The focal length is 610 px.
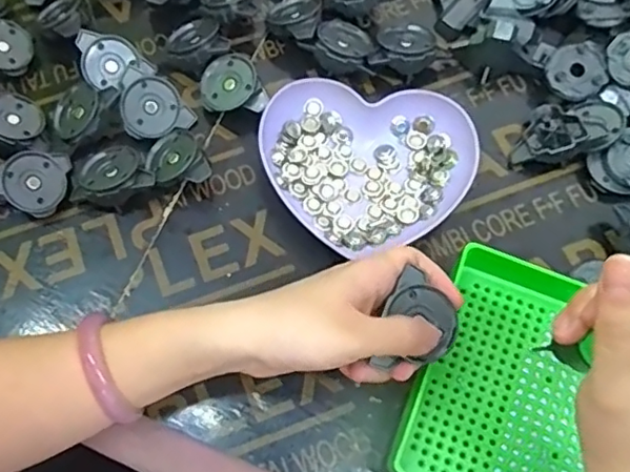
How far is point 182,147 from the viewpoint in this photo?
0.426 m

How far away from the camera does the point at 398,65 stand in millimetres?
467

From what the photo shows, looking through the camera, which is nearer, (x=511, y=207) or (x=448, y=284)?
(x=448, y=284)

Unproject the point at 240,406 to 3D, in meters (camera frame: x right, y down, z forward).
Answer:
(-0.047, 0.108, 0.382)

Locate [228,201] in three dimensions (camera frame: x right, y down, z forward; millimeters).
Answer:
(-62, -25, 436)

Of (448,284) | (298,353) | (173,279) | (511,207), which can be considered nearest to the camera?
(298,353)

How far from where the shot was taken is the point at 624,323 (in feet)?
0.839

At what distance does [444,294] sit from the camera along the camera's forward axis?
35.6 centimetres

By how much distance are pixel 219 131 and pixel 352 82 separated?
11.0 cm

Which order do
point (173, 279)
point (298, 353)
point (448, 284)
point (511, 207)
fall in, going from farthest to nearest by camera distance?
point (511, 207) > point (173, 279) > point (448, 284) > point (298, 353)

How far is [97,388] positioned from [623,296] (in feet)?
0.840

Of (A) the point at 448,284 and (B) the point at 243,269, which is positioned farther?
(B) the point at 243,269

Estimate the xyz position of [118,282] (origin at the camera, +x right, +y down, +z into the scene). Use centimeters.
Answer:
(-13.5, 3.2, 40.6)

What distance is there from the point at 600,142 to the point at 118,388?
35.8cm

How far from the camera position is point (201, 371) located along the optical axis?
12.87 inches

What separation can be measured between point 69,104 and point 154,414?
0.765ft

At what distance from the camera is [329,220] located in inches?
17.00

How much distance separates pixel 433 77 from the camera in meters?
0.494

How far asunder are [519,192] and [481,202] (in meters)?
0.029

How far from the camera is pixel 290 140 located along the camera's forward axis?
1.476 feet

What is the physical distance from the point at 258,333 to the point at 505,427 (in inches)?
6.61

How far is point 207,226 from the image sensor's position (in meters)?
0.427

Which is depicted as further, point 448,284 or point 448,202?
point 448,202
